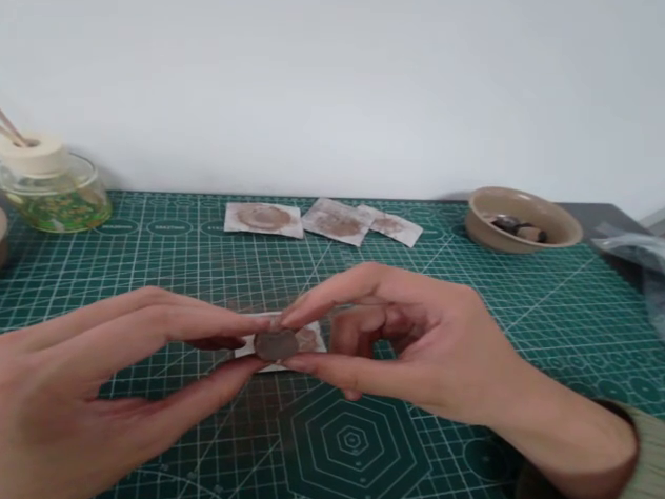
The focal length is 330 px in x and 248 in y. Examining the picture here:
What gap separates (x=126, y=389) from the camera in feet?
0.551

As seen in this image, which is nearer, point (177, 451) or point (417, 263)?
point (177, 451)

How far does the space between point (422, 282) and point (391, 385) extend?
0.063m

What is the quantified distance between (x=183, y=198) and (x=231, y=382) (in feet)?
0.853

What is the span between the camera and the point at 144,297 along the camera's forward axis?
0.393 feet

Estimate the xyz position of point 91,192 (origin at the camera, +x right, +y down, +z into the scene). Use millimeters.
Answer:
(-189, -61, 242)

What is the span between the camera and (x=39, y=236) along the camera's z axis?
0.239m

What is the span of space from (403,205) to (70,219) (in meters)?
0.335

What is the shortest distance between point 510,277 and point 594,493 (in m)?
0.227

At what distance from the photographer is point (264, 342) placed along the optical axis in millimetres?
141

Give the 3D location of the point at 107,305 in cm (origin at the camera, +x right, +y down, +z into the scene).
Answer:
(-8.7, 2.8, 11.3)

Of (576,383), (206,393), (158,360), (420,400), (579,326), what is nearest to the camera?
(206,393)

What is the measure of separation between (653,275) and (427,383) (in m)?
0.386

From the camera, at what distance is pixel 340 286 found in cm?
14.8

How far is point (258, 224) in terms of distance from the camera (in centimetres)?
30.5

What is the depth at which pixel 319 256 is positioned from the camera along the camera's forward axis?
0.993ft

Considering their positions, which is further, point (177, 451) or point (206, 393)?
point (177, 451)

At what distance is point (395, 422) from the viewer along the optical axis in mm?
198

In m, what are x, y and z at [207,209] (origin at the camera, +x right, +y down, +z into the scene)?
(-0.122, -0.052, 0.316)

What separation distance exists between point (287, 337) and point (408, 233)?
0.245 meters

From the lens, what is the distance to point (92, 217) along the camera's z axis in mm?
249

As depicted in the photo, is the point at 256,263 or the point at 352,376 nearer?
the point at 352,376

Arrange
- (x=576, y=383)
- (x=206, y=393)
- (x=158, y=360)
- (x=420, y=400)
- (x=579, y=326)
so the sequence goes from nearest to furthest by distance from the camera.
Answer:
(x=206, y=393)
(x=420, y=400)
(x=158, y=360)
(x=576, y=383)
(x=579, y=326)
